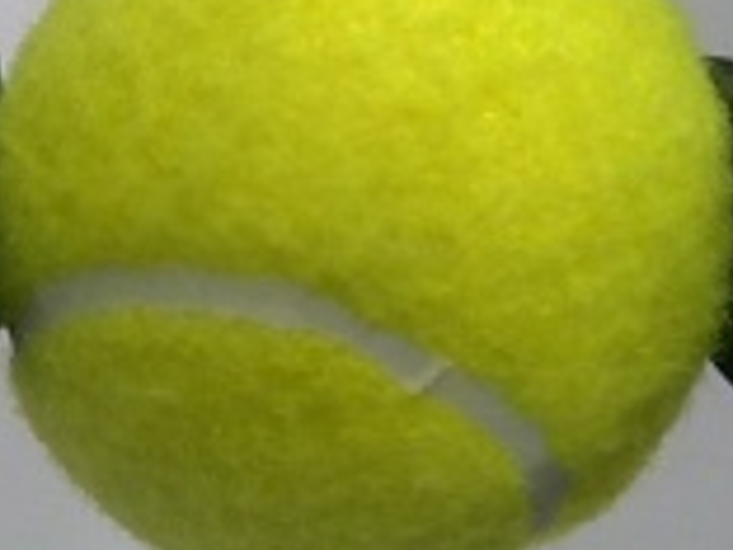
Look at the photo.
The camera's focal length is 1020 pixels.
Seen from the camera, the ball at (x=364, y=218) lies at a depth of 6 centimeters.
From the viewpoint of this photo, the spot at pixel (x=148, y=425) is 7 centimeters away.
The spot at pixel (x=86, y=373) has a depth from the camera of 7 centimeters.
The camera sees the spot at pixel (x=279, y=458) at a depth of 7 centimeters.
